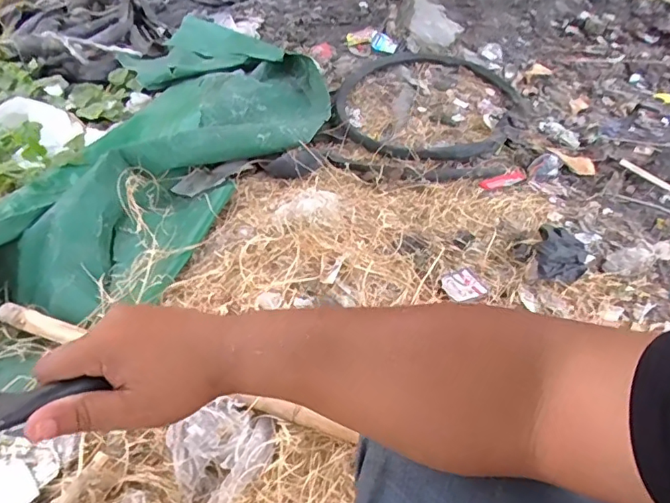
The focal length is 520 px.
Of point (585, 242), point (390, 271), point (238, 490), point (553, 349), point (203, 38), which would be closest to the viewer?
point (553, 349)

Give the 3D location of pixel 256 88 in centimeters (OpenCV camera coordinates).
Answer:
(-21.0, -44.1, 143.4)

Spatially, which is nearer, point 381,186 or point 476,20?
point 381,186

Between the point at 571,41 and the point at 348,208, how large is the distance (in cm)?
134.8

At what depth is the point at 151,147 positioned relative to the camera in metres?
1.16

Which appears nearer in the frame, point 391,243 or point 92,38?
point 391,243

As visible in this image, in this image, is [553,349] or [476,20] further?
[476,20]

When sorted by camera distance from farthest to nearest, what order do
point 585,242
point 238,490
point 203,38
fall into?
point 203,38 → point 585,242 → point 238,490

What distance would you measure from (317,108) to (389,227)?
54.9 centimetres

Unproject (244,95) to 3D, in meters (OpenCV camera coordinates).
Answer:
(-0.242, -0.419, 1.429)

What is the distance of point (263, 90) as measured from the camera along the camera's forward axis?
1.43 metres

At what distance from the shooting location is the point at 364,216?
41.80 inches

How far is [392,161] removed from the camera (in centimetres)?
124.4

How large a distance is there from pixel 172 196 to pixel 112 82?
613 mm

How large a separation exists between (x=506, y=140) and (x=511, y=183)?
0.645ft

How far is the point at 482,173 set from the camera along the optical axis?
1234 mm

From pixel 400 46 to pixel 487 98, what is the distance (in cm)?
34.7

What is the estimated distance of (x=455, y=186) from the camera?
3.959 ft

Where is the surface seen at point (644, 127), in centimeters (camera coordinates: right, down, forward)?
(88.5, -35.4, 143.7)

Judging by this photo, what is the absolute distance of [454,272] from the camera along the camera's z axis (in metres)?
0.98

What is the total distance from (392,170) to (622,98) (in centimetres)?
88.7

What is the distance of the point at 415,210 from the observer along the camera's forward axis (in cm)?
112.8

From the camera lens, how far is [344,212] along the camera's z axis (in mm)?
1056
